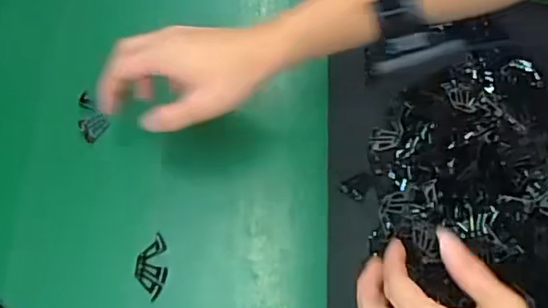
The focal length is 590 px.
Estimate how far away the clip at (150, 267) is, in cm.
48.4
